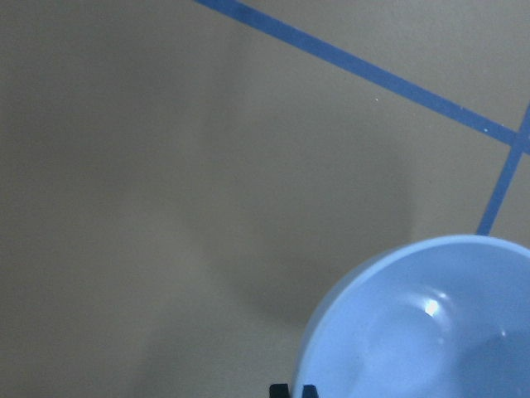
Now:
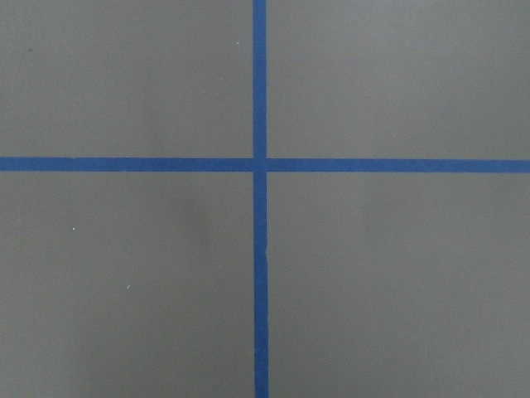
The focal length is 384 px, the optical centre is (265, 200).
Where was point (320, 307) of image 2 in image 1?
out of view
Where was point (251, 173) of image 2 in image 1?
out of view
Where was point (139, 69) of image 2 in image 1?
out of view
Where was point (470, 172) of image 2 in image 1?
out of view
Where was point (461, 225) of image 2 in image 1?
[139, 54]
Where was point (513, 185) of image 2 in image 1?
[228, 34]
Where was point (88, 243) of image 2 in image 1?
out of view
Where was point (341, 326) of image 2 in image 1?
out of view
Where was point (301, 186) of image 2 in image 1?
out of view
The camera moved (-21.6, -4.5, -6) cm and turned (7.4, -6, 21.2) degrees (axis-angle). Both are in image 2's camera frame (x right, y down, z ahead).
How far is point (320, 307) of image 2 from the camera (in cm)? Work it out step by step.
In image 1: out of view, so can't triangulate
Estimated depth ≈ 28.3 cm
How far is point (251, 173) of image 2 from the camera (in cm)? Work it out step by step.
In image 1: out of view, so can't triangulate
Estimated depth ≈ 28.2 cm
